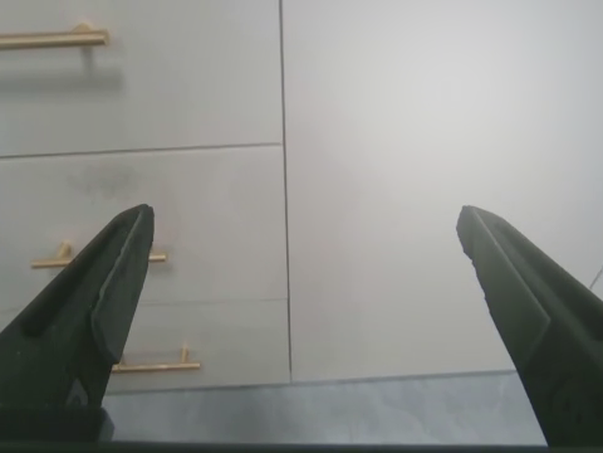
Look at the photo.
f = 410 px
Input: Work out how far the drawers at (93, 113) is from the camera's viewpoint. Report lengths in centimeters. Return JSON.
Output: {"value_cm": 32.4}
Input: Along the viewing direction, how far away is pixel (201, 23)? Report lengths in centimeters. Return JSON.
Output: {"value_cm": 28.6}
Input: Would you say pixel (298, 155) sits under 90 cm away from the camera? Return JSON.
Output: {"value": true}
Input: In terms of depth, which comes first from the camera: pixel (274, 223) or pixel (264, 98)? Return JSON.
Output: {"value": "pixel (264, 98)"}
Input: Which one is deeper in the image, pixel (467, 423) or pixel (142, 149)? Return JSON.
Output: {"value": "pixel (467, 423)"}
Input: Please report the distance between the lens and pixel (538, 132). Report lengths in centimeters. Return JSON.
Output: {"value_cm": 36.9}
